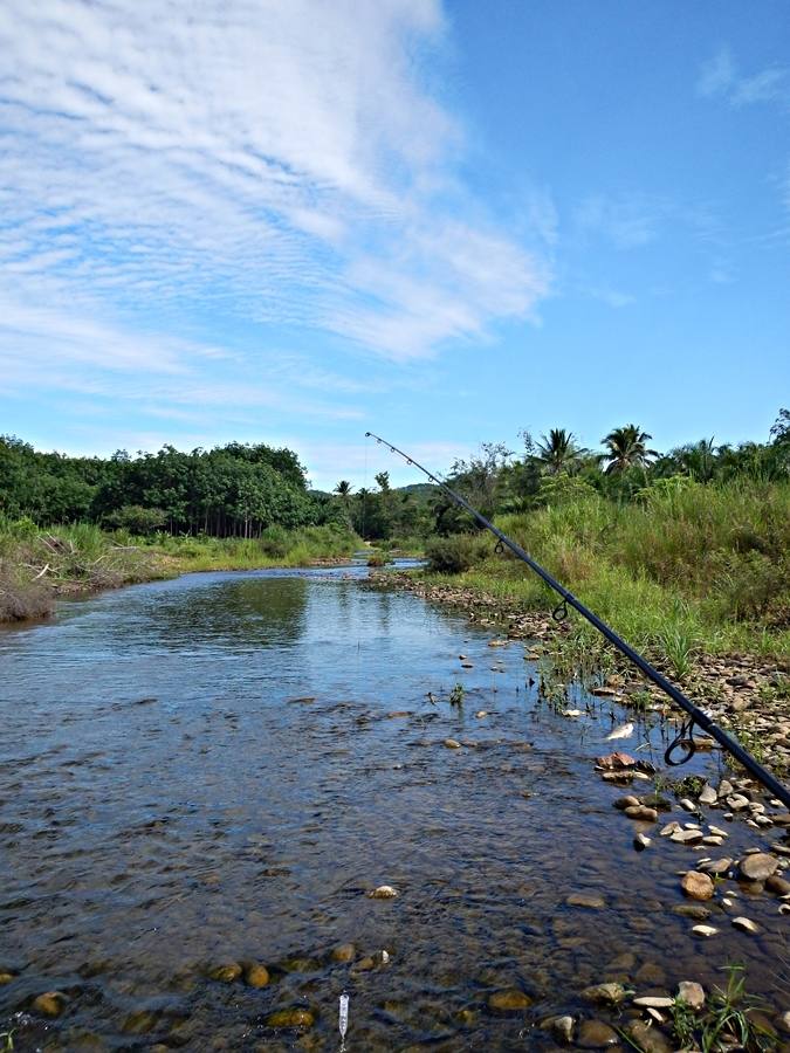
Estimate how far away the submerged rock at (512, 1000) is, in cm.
298.6
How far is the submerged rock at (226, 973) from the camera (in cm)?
316.3
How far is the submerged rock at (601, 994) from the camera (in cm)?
297.7
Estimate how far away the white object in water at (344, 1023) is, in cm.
289.5
